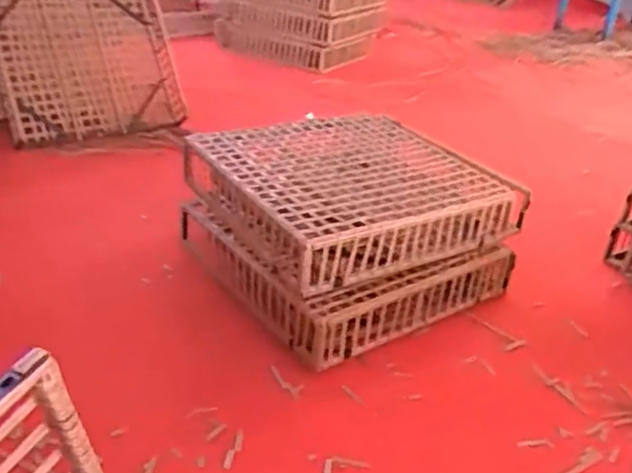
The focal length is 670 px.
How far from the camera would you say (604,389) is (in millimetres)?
1541

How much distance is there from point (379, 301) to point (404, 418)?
26.7 cm

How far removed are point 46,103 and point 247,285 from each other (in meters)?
1.27

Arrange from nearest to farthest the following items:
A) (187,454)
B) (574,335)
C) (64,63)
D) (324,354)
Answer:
(187,454) < (324,354) < (574,335) < (64,63)

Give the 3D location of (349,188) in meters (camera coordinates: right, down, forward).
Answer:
(0.080, -0.115, 1.620)

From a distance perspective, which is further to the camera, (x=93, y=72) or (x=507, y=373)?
(x=93, y=72)

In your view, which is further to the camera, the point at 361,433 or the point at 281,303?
the point at 281,303

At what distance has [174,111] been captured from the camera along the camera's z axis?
8.549 feet

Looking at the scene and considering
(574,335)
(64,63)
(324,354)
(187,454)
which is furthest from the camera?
(64,63)

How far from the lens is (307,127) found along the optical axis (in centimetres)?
195.3

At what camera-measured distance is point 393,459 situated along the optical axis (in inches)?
50.11

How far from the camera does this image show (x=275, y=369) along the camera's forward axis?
4.718 ft

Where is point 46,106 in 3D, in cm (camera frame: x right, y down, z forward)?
(-97.0, -46.7, 243.1)

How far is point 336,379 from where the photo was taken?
1.46 metres

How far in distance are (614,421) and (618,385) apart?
176 millimetres

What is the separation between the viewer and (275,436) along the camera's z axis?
4.269 ft

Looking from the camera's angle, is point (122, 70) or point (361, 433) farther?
point (122, 70)

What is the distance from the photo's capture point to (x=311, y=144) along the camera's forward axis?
184.2 cm

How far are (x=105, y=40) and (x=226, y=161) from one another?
42.20 inches

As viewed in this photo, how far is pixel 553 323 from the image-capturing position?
1.74 m

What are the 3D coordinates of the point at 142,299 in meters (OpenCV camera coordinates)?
(-0.432, 0.156, 1.677)

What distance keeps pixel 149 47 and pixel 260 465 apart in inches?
73.49

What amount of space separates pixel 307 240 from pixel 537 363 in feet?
2.11
